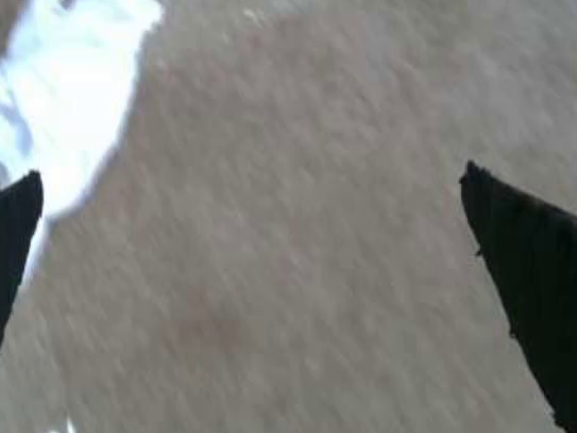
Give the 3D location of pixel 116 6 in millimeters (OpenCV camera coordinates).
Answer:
(-96, -89, 277)

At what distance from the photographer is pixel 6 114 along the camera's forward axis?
0.805ft

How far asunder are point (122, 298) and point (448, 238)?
0.176m

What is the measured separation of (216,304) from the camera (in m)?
0.258

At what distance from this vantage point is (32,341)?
23.2 centimetres

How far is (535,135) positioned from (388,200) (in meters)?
0.100

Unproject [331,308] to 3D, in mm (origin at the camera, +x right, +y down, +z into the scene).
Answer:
(21, 35, 273)

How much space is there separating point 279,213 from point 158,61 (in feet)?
0.302

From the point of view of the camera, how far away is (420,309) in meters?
0.285

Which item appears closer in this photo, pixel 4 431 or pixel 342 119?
pixel 4 431

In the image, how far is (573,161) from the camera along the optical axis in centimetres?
32.9

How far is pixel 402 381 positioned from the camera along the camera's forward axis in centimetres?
27.4

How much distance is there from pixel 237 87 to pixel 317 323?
105 mm

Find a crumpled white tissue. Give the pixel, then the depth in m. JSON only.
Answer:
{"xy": [52, 91], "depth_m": 0.254}

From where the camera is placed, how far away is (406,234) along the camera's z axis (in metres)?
0.292

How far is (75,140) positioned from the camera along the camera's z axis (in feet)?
0.822

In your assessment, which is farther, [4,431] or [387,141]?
[387,141]
